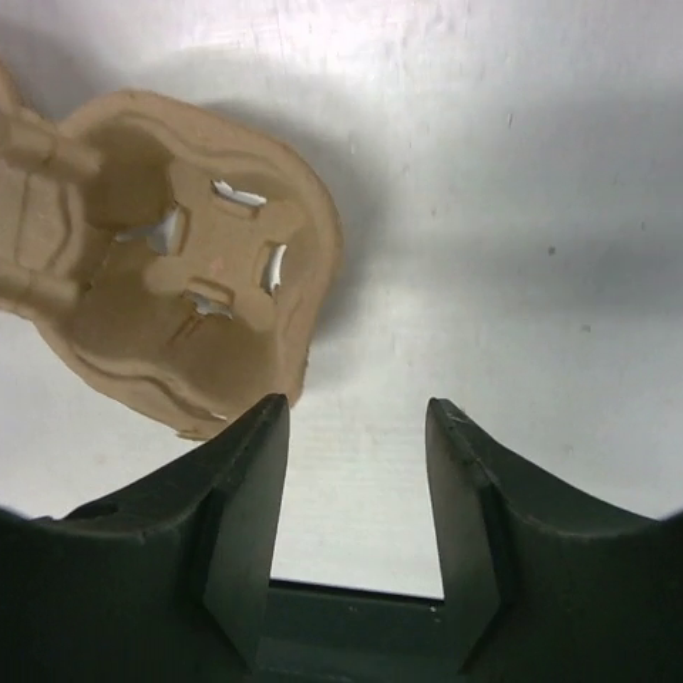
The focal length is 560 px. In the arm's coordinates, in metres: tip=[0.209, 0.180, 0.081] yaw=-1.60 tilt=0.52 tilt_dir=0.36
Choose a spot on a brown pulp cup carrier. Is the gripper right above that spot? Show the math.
Brown pulp cup carrier: at (138, 221)
Spot straight below the gripper: (399, 311)
Error right in the image ≈ -0.097 m
Error up in the image ≈ 0.035 m
Image right, in the arm's axes = (cos(yaw), sin(yaw)) = (cos(-1.60), sin(-1.60)) = (-0.029, -1.000)
Image up, in the arm's axes = (-sin(yaw), cos(yaw)) = (1.000, -0.029)
Move = error right × image right + error up × image up = -0.097 × (-0.029, -1.000) + 0.035 × (1.000, -0.029) = (0.038, 0.096) m
Goal = tip + move = (0.209, 0.180) + (0.038, 0.096) = (0.247, 0.276) m
Distance to move = √(0.038² + 0.096²) = 0.103 m
Lined up (within 0.02 m)? 0.103 ≥ 0.02, so no
